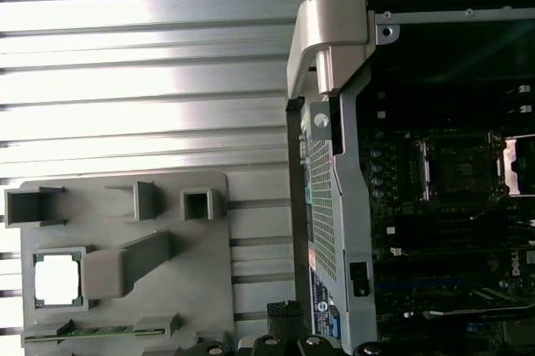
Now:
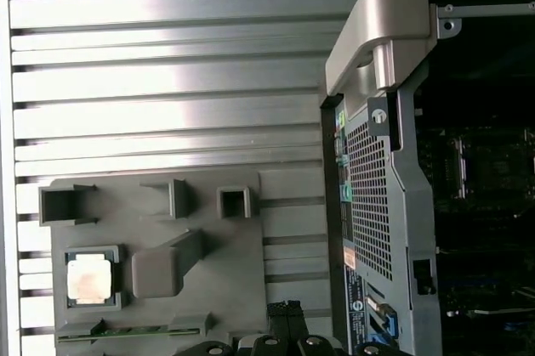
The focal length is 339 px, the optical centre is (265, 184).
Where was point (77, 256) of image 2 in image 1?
[45, 257]
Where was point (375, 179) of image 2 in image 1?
[324, 182]
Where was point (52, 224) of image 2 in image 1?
[20, 226]
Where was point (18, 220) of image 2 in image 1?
out of view
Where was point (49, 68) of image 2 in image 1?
[20, 71]
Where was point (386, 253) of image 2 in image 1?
[332, 255]
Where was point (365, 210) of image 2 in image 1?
[319, 212]
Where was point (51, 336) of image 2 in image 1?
[18, 336]
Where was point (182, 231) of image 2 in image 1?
[148, 232]
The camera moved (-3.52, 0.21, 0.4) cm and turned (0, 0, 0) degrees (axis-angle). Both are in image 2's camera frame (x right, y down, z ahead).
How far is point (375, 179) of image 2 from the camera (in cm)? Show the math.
Match in image 1: (324, 182)
Lens distortion: small
Without the rotation = (324, 182) rotated by (0, 0, 0) degrees = (324, 182)
Shift in x = 324 - 375 = -51 px
Pixels from centre = 324 - 265 = 59 px
Depth = (focal length × move right - pixels from centre × move ahead) / shift = (339 × (-3.52) - 59 × 0.4) / (-51) = (-1193.28 - 23.6) / (-51) = -1216.88 / (-51) = 23.9 cm
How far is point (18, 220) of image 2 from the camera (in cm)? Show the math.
Match in image 1: out of view, so can't triangulate
Estimated depth ≈ 35.6 cm
